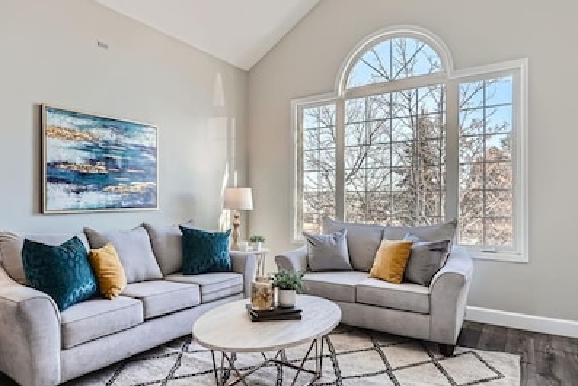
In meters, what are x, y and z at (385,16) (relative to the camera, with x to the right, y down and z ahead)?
(1.00, -1.89, 4.63)

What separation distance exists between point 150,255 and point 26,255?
115cm

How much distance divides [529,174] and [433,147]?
2.86ft

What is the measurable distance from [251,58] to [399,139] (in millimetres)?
2177

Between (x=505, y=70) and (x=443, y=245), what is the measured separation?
1.78 m

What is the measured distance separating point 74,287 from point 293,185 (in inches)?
121

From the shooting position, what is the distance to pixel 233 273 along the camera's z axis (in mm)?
3791

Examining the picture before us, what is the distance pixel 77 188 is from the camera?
3.45m

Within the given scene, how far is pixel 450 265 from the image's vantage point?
3.35 meters

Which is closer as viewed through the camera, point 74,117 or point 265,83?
point 74,117

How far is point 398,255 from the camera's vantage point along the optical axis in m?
3.55

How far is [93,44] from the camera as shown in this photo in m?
3.63

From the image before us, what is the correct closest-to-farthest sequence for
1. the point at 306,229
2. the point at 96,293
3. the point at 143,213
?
the point at 96,293 < the point at 143,213 < the point at 306,229

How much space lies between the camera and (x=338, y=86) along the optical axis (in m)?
4.91

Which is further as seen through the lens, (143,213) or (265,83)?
(265,83)

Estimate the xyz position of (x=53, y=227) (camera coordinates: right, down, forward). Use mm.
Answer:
(-1974, 291, 3291)

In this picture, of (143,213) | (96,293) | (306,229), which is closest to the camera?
(96,293)

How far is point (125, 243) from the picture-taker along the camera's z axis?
3336 millimetres

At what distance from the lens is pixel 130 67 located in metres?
3.99

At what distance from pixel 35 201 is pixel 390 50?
12.5ft

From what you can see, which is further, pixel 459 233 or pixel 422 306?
pixel 459 233

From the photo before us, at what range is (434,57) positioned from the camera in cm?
440

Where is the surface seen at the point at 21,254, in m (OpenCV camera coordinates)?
(-1.82, 0.41, 2.65)
